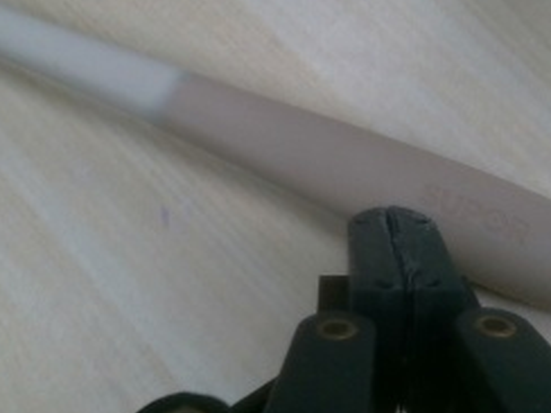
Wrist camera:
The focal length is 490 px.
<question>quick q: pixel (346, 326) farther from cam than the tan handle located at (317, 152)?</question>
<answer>no</answer>
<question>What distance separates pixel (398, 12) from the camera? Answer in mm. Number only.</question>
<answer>130</answer>
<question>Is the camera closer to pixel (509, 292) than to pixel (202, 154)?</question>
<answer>yes</answer>
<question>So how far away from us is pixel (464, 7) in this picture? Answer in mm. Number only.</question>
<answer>126</answer>
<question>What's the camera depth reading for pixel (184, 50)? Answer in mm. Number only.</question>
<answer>141</answer>
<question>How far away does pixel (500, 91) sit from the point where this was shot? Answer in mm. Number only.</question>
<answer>121</answer>
